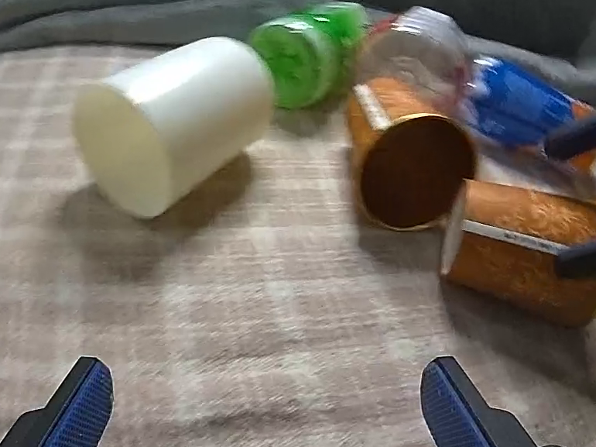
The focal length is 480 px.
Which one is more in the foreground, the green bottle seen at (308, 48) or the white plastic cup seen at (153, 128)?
It's the white plastic cup.

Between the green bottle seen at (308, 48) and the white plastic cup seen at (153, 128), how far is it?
Approximately 15.0 cm.

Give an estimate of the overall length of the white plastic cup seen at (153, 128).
Approximately 11.1 cm.

